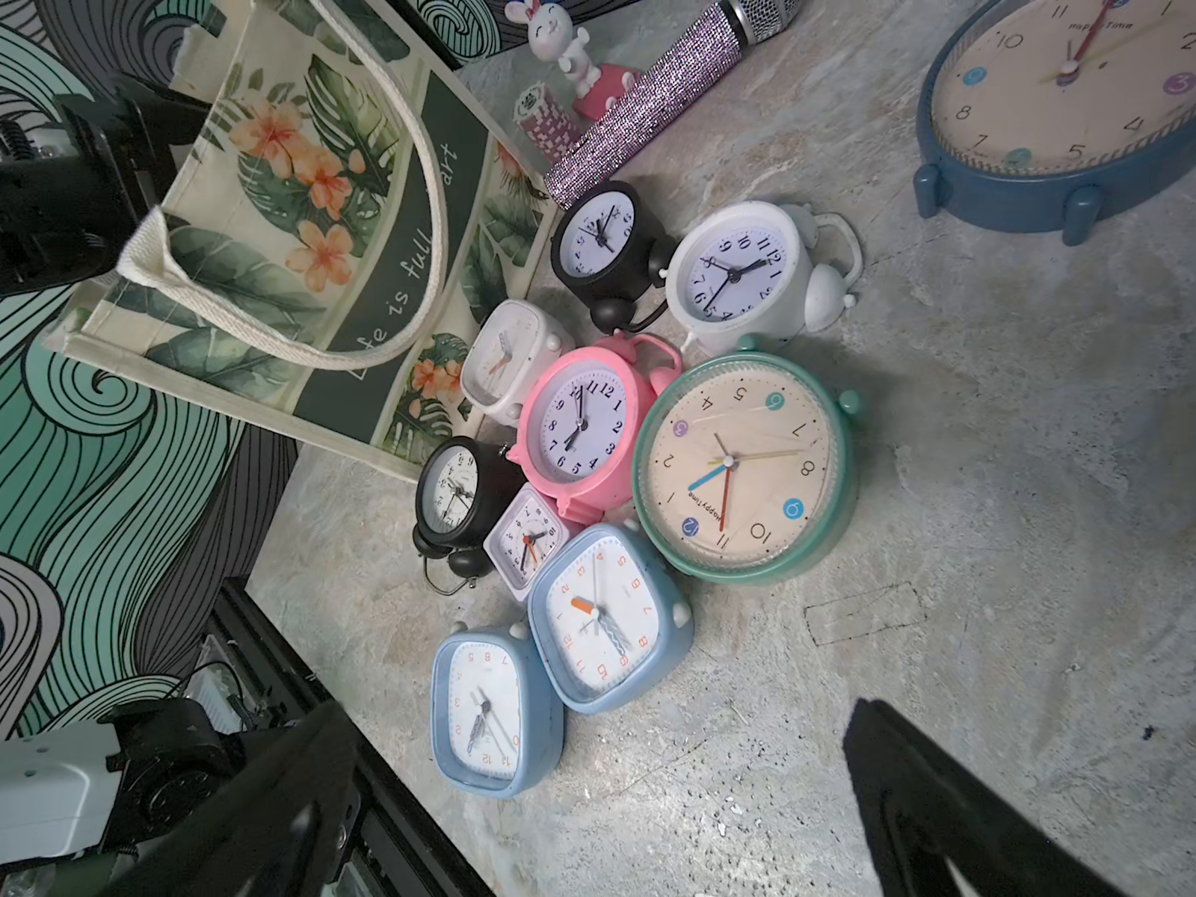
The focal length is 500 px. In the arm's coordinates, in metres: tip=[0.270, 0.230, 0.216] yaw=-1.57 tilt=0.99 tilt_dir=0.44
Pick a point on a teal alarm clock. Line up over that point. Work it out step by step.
Teal alarm clock: pixel (744, 469)
Going straight down, the gripper lands at: (814, 694)
Gap right in the image ≈ -0.016 m
Gap up in the image ≈ 0.110 m
Image right, in the arm's axes = (cos(yaw), sin(yaw)) = (cos(-1.57), sin(-1.57)) = (0.001, -1.000)
Image up, in the arm's axes = (-sin(yaw), cos(yaw)) = (1.000, 0.001)
Move = gap right · image right + gap up · image up = -0.016 · (0.001, -1.000) + 0.110 · (1.000, 0.001) = (0.110, 0.016) m
Target = tip + move = (0.270, 0.230) + (0.110, 0.016) = (0.380, 0.246) m
Length of the move = √(0.110² + 0.016²) = 0.111 m
Lined up already (within 0.02 m)? 0.111 ≥ 0.02, so no
